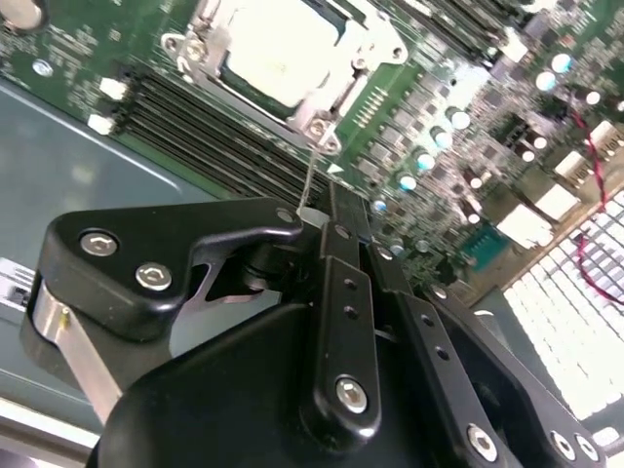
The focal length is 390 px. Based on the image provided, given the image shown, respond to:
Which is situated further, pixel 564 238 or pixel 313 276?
pixel 564 238

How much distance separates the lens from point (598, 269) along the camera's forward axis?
167mm

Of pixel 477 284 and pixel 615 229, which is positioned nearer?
pixel 615 229

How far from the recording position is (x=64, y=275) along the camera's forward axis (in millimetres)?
68

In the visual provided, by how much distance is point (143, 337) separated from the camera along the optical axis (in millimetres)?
71

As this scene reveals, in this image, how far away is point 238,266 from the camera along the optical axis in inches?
4.25

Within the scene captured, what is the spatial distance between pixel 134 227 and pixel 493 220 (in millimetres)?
181

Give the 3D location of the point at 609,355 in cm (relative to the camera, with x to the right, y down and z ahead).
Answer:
(11.4, 4.7, 14.6)

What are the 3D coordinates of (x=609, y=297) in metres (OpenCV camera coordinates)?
(0.121, 0.027, 0.154)

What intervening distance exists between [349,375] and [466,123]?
16.4 centimetres

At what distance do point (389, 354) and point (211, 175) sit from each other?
0.164 meters

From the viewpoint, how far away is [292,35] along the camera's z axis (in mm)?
175

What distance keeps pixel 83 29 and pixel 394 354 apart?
0.206m

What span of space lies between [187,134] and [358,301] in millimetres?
158

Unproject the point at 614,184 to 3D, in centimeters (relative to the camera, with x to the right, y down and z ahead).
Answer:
(14.2, -2.2, 17.9)

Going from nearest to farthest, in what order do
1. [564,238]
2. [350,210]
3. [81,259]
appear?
[81,259]
[350,210]
[564,238]

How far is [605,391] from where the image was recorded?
14.1 cm

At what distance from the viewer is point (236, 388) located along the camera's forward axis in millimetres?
62

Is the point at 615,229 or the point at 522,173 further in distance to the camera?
the point at 522,173

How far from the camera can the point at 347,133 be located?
0.205 m

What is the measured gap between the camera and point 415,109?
193 mm

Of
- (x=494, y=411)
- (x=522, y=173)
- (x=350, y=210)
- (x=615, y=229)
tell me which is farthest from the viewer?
(x=522, y=173)

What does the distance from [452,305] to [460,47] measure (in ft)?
0.422
